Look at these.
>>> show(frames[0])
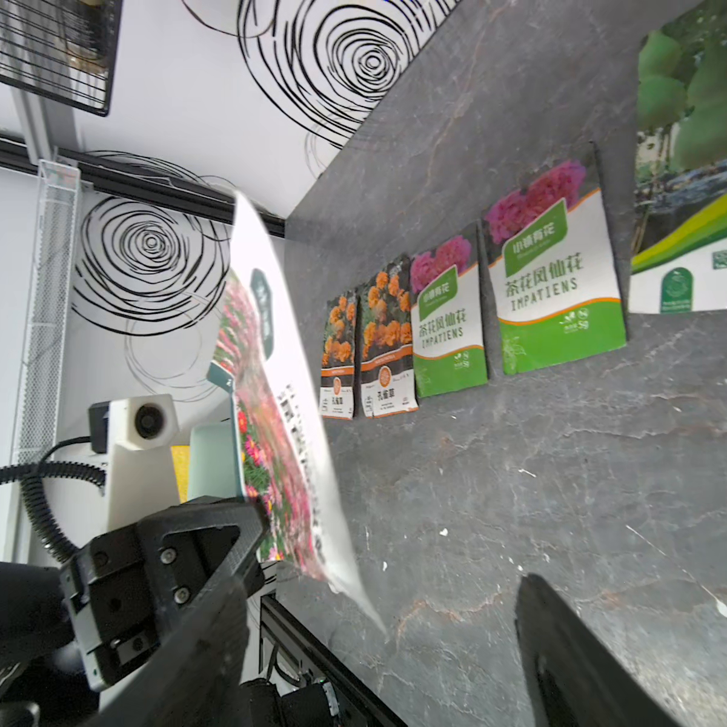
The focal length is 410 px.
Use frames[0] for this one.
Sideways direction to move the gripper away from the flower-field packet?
Left.
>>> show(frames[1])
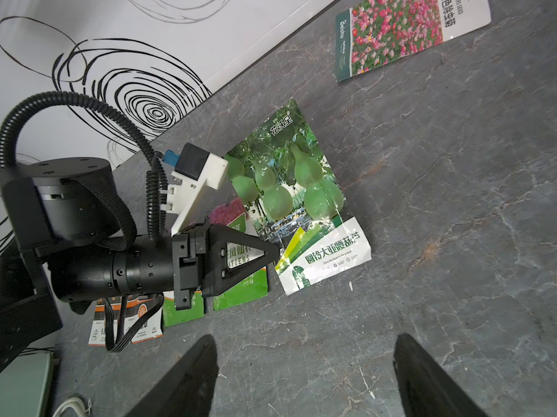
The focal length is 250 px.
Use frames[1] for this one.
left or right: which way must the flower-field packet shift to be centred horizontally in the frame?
Left.
